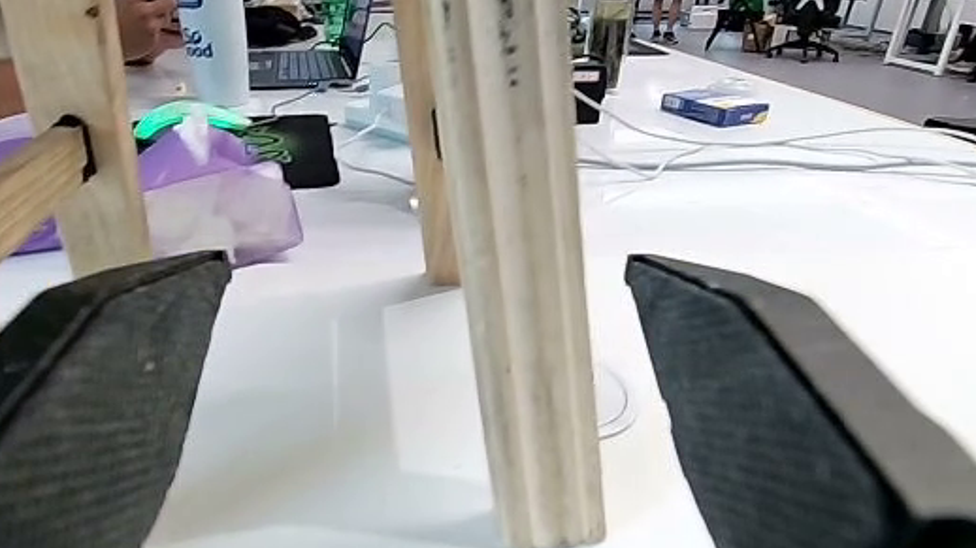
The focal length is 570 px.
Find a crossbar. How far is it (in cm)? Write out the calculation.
Pixel: (32, 189)
Edge pixels: (2, 165), (50, 219)
Span in the image = sqrt((50 - 2)^2 + (219 - 165)^2) = 72 px
Real span: about 2.7 cm
Distance = focal length * real span / span in the image = 570 * 2.7 / 72 = 21.4 cm
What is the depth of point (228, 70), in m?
0.771
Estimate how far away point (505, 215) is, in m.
0.156
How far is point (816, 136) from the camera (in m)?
0.648
